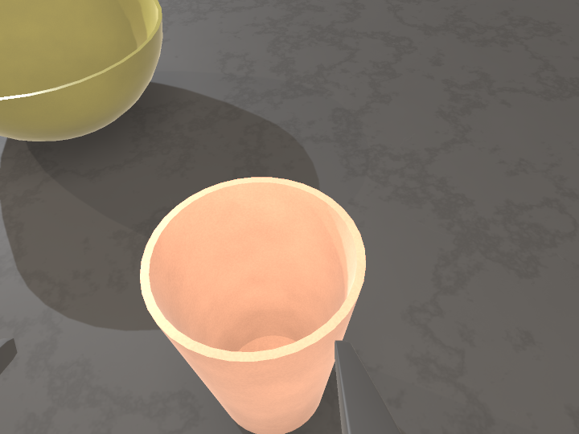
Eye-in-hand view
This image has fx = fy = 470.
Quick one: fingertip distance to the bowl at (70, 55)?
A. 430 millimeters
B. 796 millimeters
A. 430 millimeters
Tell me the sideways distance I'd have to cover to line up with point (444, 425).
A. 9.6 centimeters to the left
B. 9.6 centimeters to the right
B. 9.6 centimeters to the right
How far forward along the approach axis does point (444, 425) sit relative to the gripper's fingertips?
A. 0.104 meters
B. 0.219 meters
A. 0.104 meters
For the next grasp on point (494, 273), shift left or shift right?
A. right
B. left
A. right
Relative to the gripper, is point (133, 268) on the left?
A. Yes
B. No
A. Yes
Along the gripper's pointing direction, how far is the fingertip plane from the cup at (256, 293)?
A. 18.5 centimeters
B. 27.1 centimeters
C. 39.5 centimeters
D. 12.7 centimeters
D. 12.7 centimeters
